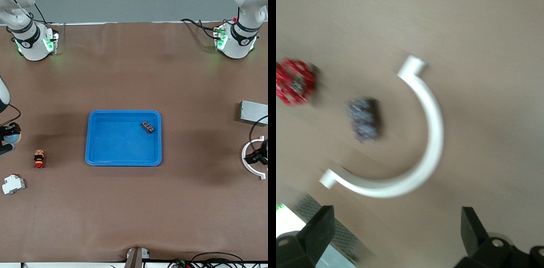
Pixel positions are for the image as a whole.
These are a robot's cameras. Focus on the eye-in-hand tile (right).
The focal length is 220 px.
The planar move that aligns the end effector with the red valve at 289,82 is 12.0 centimeters to the left and 11.3 centimeters up.
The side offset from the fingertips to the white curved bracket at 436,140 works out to 3.8 centimeters to the right.
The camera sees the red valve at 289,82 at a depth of 22.9 centimeters.
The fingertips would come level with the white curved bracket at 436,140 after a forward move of 8.7 centimeters.
